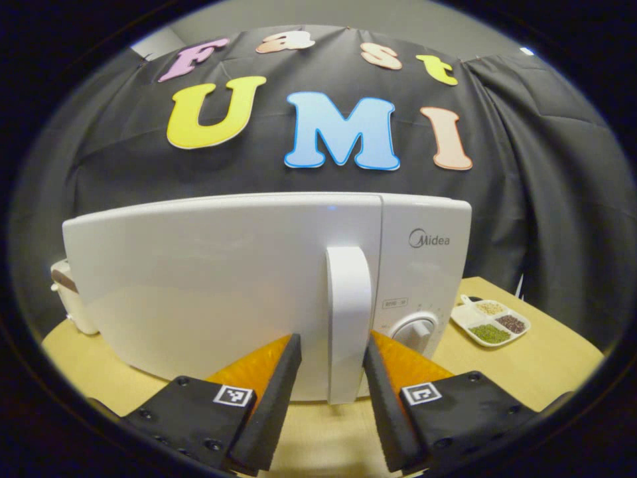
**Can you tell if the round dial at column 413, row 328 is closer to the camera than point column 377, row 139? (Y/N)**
Y.

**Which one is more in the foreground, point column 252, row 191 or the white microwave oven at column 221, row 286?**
The white microwave oven at column 221, row 286.

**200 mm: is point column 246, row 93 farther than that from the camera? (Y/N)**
Y.

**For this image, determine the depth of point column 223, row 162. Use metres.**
0.545 m.

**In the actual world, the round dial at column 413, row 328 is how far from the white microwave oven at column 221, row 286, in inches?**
5.6 in.

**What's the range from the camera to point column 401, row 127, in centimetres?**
58.2 cm.

